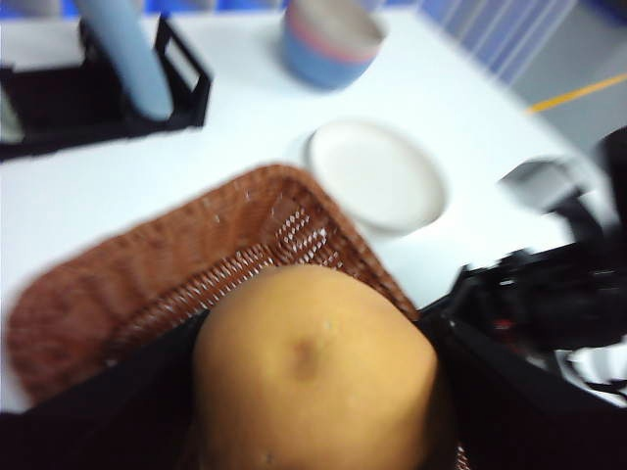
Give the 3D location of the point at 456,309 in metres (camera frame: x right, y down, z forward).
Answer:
(0.079, 0.044, 0.262)

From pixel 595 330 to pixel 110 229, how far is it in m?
0.410

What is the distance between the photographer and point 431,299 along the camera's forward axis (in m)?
0.535

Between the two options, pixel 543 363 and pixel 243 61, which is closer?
pixel 543 363

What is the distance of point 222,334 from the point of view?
0.099 metres

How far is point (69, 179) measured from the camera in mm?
455

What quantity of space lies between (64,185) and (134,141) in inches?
3.86

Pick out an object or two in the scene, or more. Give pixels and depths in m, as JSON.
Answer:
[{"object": "basket", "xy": [127, 285], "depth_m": 0.317}, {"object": "tan potato", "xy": [313, 366], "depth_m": 0.089}]

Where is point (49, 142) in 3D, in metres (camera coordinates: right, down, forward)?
(-0.277, -0.095, 0.457)

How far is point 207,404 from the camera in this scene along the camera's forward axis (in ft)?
0.311

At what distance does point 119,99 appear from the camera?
512mm

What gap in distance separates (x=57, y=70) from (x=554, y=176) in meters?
0.527

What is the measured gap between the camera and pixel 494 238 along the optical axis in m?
0.648

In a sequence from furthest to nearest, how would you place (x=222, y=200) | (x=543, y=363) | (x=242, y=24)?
(x=242, y=24)
(x=222, y=200)
(x=543, y=363)

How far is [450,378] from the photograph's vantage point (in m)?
0.116

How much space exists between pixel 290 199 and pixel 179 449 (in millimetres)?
298

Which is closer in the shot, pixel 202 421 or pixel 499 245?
pixel 202 421

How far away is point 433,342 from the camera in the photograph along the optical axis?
0.128 m
